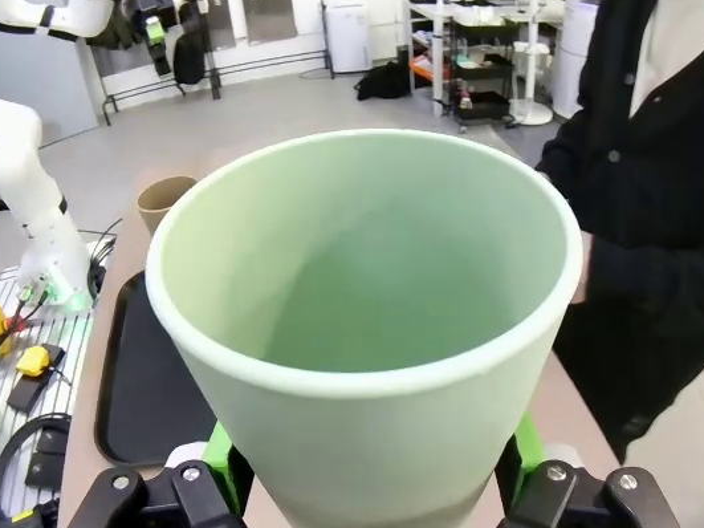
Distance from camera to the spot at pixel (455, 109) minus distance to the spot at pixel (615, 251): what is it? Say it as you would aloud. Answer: two thousand three hundred sixty-three millimetres
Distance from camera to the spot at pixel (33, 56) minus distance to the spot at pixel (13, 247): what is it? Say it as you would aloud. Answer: seven hundred sixteen millimetres
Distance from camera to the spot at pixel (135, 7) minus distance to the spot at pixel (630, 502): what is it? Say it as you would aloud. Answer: six hundred two millimetres
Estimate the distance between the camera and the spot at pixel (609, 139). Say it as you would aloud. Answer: five hundred forty-seven millimetres
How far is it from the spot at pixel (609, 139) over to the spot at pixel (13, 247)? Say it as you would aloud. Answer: three thousand twenty-four millimetres
